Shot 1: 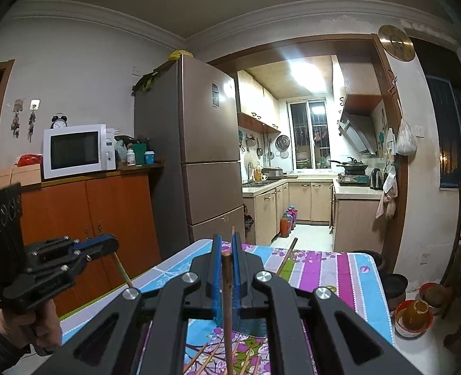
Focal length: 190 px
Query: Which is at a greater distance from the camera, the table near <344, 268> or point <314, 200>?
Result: Point <314, 200>.
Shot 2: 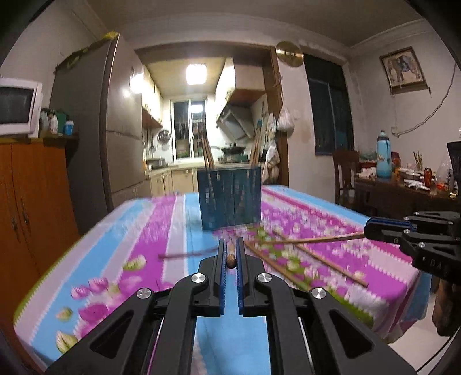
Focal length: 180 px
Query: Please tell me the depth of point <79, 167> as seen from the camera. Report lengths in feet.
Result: Approximately 2.4 ft.
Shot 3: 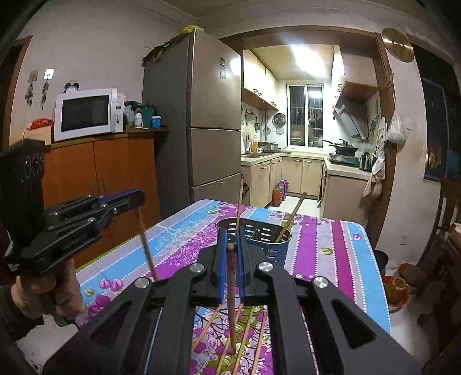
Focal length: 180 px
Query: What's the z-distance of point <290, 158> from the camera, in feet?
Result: Approximately 9.9 ft.
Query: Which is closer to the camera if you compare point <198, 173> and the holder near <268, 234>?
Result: The holder near <268, 234>.
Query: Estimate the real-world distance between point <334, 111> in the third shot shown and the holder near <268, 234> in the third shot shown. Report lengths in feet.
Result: Approximately 10.4 ft.
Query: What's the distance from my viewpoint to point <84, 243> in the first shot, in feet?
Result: Approximately 0.5 ft.
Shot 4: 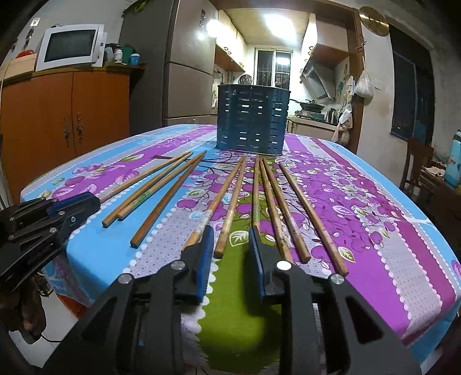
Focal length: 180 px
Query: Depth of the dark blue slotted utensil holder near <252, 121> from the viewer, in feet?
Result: Approximately 1.1 ft.
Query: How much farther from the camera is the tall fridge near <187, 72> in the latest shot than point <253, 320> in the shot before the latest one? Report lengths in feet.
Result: 2.2 ft.
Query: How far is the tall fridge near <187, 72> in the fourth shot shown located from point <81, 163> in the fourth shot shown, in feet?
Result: Approximately 3.1 ft.
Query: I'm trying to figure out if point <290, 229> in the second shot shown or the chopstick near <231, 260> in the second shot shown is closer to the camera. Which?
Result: The chopstick near <231, 260> in the second shot shown.
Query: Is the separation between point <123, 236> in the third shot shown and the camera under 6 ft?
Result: Yes.
